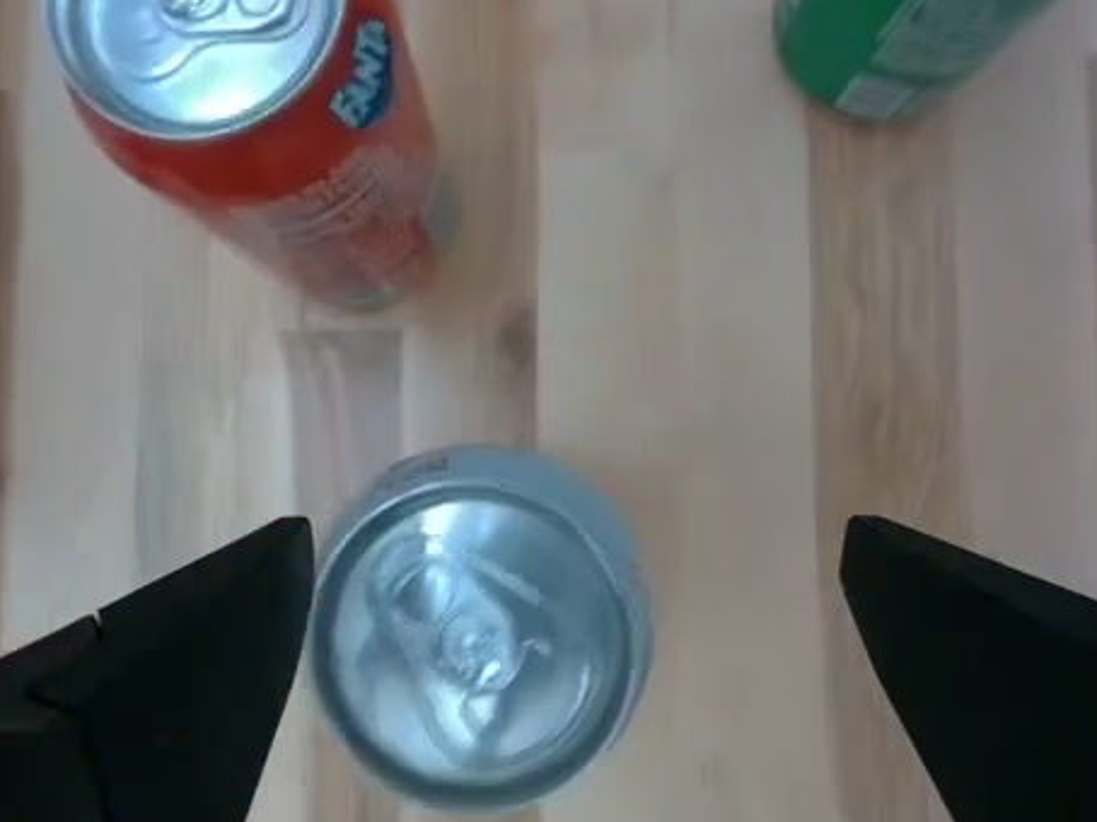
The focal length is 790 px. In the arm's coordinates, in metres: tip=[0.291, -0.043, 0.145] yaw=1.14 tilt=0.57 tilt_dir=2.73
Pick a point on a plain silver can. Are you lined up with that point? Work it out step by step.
Plain silver can: at (479, 620)
Spot straight below the gripper: (573, 559)
Gap right in the picture ≈ -0.014 m
Gap up in the picture ≈ -0.010 m
Picture right, in the arm's axes = (cos(yaw), sin(yaw)) = (cos(1.14), sin(1.14)) = (0.418, 0.909)
Picture up, in the arm's axes = (-sin(yaw), cos(yaw)) = (-0.909, 0.418)
Move = gap right × picture right + gap up × picture up = -0.014 × (0.418, 0.909) + (-0.010) × (-0.909, 0.418) = (0.003, -0.017) m
Goal = tip + move = (0.291, -0.043) + (0.003, -0.017) = (0.294, -0.060) m
Length of the move = √(0.003² + (-0.017)²) = 0.017 m
Lined up (within 0.02 m)? 0.017 < 0.02, so yes
